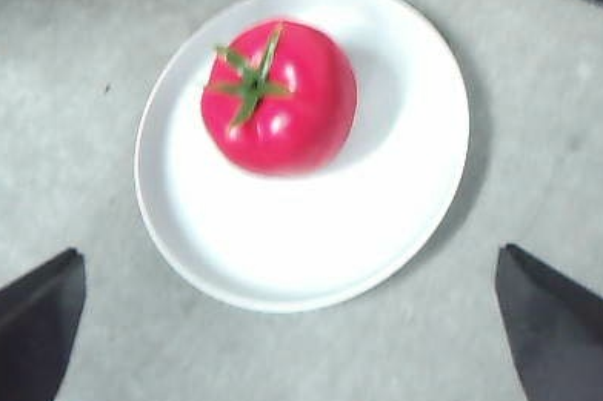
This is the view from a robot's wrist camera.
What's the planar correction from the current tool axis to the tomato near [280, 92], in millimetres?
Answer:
Left 5 millimetres, down 43 millimetres
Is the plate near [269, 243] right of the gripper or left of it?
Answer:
Left
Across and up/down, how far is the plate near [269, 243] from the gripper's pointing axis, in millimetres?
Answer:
Left 11 millimetres, down 129 millimetres
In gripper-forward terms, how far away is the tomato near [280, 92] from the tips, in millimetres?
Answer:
205 millimetres
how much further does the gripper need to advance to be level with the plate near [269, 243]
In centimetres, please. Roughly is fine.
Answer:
21 centimetres
